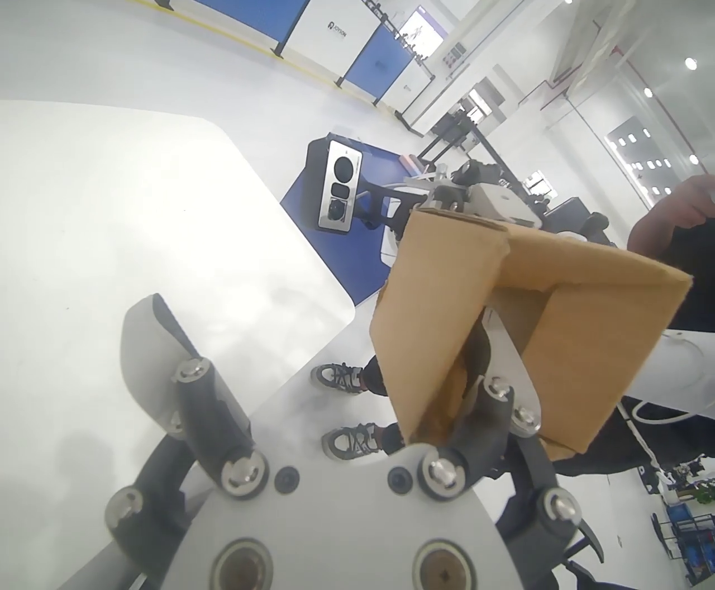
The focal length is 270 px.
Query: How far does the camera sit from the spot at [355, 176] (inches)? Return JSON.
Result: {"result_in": 8.3}
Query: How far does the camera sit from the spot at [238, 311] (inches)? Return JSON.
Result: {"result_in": 16.9}
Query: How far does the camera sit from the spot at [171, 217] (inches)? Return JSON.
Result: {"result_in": 17.0}
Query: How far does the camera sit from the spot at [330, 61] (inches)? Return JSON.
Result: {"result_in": 144.6}
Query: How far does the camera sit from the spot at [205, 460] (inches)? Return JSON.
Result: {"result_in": 2.4}
